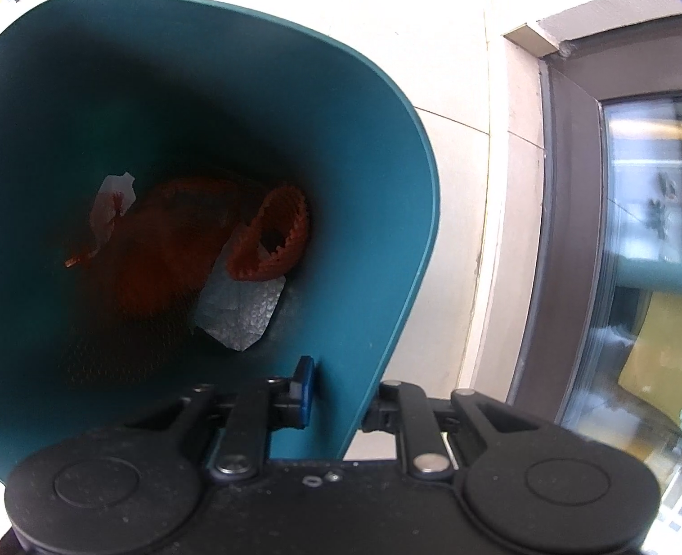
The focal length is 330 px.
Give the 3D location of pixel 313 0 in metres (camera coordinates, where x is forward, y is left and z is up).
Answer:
(0.305, 0.032, 0.324)

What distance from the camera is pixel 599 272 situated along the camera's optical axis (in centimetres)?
39.1

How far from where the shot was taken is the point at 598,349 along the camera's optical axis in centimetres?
38.0

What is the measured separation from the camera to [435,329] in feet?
1.39

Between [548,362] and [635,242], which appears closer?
[635,242]

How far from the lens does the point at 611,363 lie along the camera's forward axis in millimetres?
355

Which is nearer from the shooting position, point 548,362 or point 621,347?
point 621,347

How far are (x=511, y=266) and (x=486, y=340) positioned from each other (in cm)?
11.2

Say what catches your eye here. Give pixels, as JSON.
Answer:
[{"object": "grey sheet", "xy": [240, 310]}, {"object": "teal trash bin", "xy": [387, 206]}]

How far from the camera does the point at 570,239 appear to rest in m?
0.44

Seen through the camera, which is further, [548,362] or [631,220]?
[548,362]

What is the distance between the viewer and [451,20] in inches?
14.48

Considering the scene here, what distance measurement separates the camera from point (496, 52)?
15.58 inches

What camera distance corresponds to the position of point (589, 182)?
0.40 metres

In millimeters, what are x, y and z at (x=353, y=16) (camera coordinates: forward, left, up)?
(325, -14, 312)

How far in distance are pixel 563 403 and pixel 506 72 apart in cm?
51.0

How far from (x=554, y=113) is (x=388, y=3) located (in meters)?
0.32

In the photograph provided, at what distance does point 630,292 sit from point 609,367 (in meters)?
0.11
